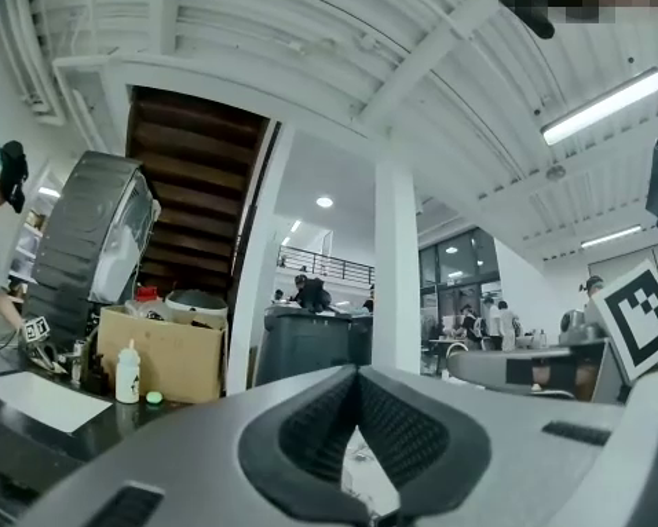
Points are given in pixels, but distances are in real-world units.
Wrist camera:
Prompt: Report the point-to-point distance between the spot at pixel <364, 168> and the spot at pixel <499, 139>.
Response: In the real scene, the spot at pixel <364, 168> and the spot at pixel <499, 139> are separated by 12.8 feet, point to point.

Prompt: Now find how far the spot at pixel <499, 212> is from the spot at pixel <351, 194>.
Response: The actual distance between the spot at pixel <351, 194> and the spot at pixel <499, 212> is close to 13.7 feet.

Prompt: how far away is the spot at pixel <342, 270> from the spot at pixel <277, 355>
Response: Going straight from the spot at pixel <277, 355> to the spot at pixel <342, 270> covers 18.6 feet.

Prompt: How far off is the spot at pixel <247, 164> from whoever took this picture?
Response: From the viewpoint of this photo, the spot at pixel <247, 164> is 5.8 feet away.

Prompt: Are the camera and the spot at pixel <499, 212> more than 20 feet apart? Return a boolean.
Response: false

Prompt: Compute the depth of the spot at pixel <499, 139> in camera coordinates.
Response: The spot at pixel <499, 139> sits 4.6 feet from the camera.

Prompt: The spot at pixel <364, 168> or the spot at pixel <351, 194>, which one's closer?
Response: Out of the spot at pixel <351, 194> and the spot at pixel <364, 168>, closest to the camera is the spot at pixel <364, 168>.

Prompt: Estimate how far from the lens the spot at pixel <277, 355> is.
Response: The spot at pixel <277, 355> lies at roughly 3.7 feet from the camera.

